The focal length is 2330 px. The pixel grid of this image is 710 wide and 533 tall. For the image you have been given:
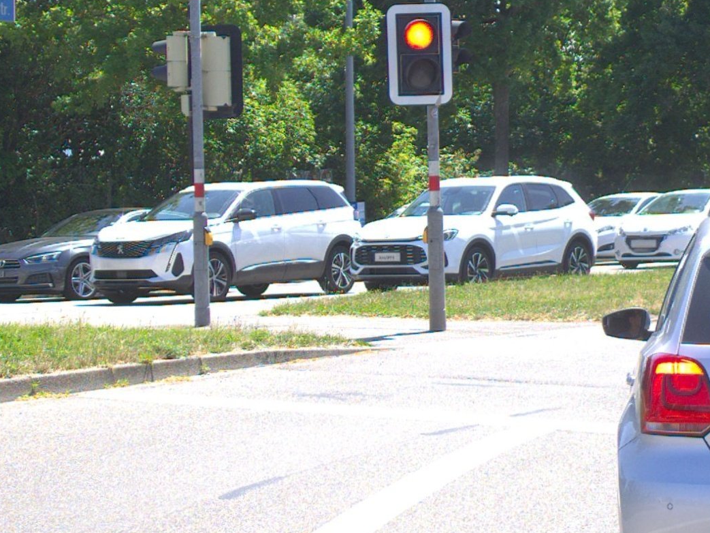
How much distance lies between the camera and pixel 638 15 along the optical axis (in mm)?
51964

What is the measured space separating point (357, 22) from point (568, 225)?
55.1 feet

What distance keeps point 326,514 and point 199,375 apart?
7245 mm

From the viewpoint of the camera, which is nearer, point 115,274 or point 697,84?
point 115,274

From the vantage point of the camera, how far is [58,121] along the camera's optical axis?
4780cm

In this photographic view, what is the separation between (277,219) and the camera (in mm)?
32218

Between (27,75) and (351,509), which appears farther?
(27,75)

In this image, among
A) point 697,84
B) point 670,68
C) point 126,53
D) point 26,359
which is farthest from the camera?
point 697,84

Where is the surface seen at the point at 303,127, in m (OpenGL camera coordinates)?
(-1.15, 3.06, -51.80)

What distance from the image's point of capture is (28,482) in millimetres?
12051

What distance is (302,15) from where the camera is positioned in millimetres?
42371

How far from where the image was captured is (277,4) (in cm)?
4251

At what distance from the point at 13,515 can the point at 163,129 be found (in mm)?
38178

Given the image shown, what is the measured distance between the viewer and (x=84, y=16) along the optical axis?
40.8m

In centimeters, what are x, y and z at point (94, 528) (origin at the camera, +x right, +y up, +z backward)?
(-118, -118, -1060)

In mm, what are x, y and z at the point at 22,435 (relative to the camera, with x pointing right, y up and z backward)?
(-2061, -1040, -14515)

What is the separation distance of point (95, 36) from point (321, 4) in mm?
4078

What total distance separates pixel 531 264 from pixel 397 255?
80.7 inches

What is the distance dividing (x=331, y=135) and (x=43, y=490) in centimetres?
4131

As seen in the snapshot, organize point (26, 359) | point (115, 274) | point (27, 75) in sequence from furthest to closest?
point (27, 75)
point (115, 274)
point (26, 359)

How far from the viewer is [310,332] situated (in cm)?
2342

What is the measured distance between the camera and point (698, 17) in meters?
56.2

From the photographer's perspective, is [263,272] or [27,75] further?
[27,75]
